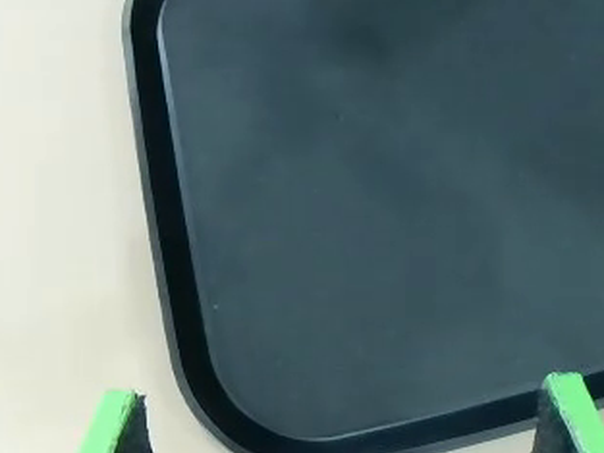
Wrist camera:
At what distance from the camera does the flat black plastic tray near [498, 118] appear?
Answer: 12.0 inches.
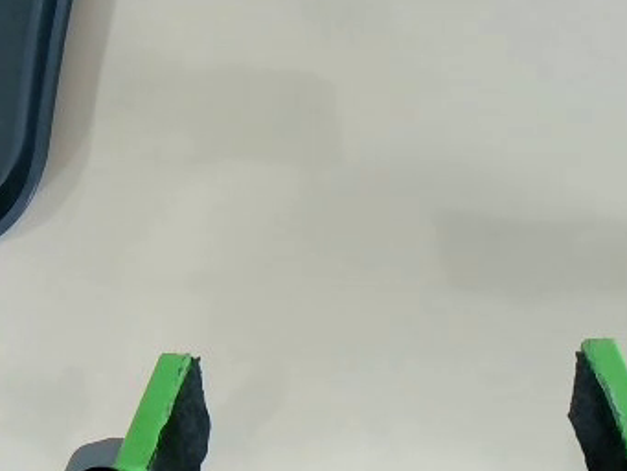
At what distance from the camera does the bare table near [427, 94] appear?
Answer: 9.5 inches.
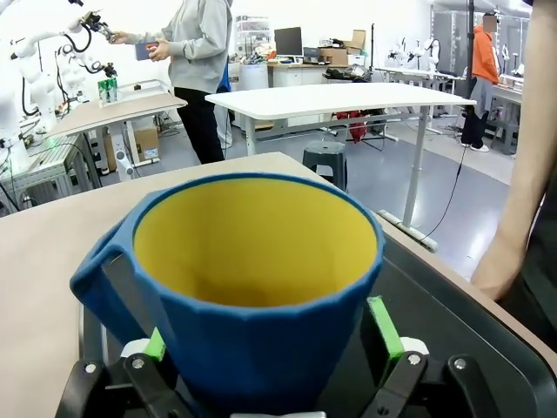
At what distance from the camera does pixel [550, 185] appear?
Answer: 10.7 inches.
